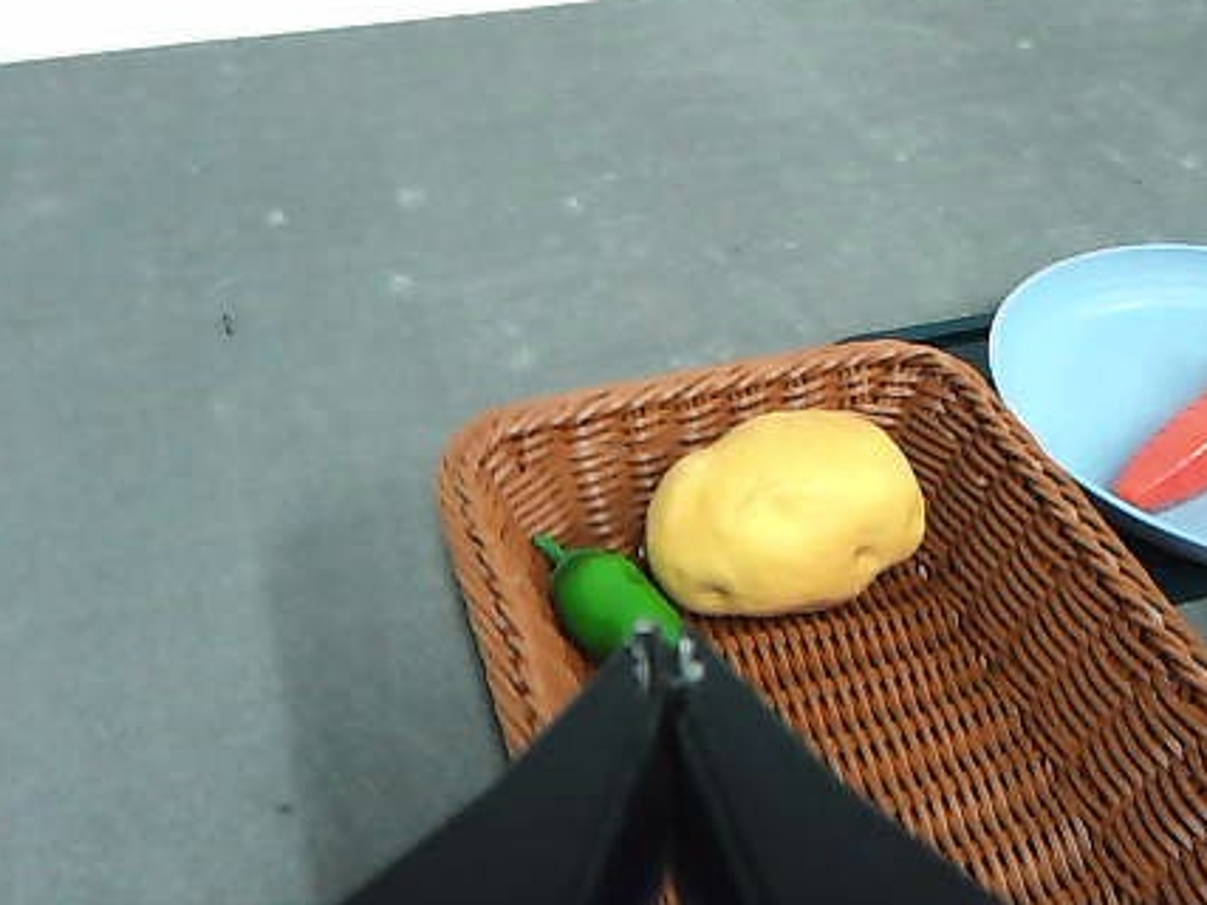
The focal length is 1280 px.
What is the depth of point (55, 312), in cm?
55.2
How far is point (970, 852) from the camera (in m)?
0.367
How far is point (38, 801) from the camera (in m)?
0.382
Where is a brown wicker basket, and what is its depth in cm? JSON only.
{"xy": [1013, 694], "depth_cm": 40.7}
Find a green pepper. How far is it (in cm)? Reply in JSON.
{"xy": [603, 595], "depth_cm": 39.2}
